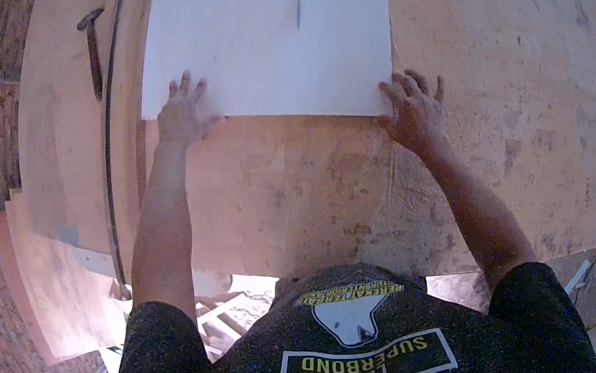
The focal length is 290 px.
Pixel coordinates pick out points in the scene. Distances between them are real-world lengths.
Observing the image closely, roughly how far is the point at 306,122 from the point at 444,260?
42.2 cm

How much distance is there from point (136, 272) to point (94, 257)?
1.651 ft

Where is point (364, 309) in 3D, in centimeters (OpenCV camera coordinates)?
(7.3, 13.7, 29.3)

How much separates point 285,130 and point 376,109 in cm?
18.2

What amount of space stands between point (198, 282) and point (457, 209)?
57.5 cm

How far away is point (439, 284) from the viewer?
50.76 inches

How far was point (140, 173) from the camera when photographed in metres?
0.58

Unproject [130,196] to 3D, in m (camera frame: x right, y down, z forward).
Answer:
(-0.384, 0.026, 0.583)

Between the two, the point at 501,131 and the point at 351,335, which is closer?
the point at 351,335

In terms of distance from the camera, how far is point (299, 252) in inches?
23.38

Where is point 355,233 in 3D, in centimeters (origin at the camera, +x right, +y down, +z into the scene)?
(11.7, 9.6, 57.5)

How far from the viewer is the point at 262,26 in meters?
0.51

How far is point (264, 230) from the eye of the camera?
59.4 centimetres

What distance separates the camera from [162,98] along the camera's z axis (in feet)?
1.80

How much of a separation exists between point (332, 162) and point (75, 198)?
2.338 feet

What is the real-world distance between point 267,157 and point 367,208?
0.734 ft

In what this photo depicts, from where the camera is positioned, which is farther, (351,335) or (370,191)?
(370,191)

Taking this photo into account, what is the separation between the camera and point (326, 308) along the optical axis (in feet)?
0.99

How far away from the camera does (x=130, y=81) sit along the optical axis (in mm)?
545

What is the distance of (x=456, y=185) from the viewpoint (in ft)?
1.34
